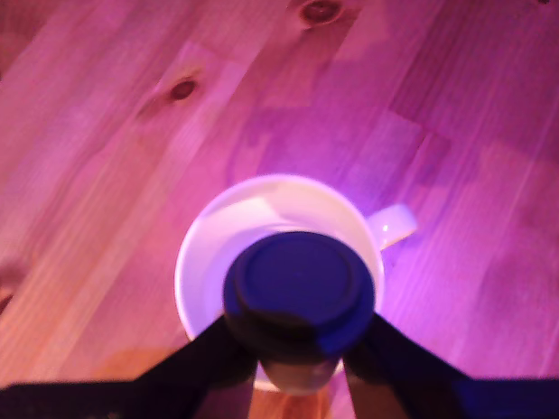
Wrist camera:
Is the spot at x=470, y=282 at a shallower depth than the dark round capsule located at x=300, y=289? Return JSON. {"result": false}
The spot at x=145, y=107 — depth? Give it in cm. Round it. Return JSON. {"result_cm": 26}
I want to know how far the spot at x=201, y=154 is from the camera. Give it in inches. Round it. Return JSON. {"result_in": 10}
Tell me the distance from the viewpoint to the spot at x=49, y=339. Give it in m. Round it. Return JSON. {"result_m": 0.23}
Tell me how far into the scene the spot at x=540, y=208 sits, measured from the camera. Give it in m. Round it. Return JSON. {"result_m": 0.24}
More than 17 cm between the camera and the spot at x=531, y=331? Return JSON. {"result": true}
